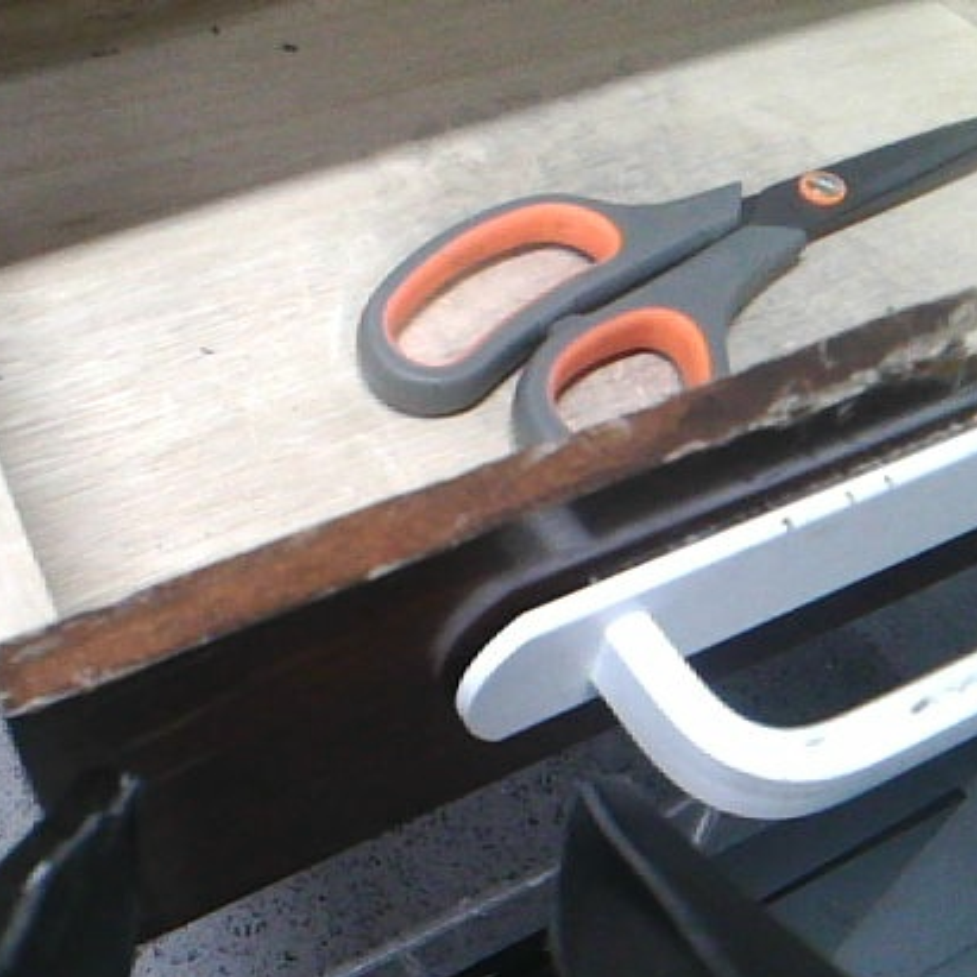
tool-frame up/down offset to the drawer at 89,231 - up: 4 centimeters
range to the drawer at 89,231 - 29 centimeters
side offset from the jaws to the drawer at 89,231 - left: 6 centimeters
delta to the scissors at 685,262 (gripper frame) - right: 8 centimeters / up: 3 centimeters / forward: 18 centimeters
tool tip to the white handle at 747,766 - 6 centimeters
